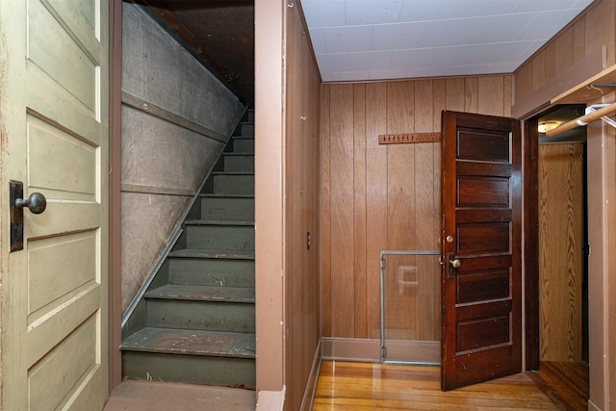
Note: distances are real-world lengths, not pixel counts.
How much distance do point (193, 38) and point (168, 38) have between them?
244 millimetres

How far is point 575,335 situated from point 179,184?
3.45m

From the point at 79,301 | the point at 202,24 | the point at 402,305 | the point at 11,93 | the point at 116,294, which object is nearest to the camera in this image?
the point at 11,93

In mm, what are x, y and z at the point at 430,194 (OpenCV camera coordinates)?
(1054, -91, 2775)

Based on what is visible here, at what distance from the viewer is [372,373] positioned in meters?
2.57

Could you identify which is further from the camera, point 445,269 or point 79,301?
point 445,269

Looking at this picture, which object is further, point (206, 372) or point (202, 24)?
point (202, 24)

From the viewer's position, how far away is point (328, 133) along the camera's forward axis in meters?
2.86

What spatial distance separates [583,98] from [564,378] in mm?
2097

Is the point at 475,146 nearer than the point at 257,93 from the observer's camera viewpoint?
No

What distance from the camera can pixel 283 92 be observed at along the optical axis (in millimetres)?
1309

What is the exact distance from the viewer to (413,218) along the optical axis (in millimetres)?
2787

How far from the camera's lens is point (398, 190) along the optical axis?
9.18 ft

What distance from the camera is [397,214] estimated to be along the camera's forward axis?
280cm

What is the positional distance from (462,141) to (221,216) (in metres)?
1.93

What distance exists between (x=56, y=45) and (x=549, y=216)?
11.1 ft

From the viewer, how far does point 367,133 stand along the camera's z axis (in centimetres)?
283

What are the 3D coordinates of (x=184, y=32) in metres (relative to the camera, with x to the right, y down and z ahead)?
(-0.88, -1.23, 2.30)

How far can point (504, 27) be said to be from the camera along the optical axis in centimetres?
201

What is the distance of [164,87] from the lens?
2.11 metres

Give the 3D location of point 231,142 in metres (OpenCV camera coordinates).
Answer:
(-0.78, -0.64, 3.29)

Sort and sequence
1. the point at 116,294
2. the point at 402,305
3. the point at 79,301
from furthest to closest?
the point at 402,305 → the point at 116,294 → the point at 79,301

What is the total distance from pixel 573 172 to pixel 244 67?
300 cm
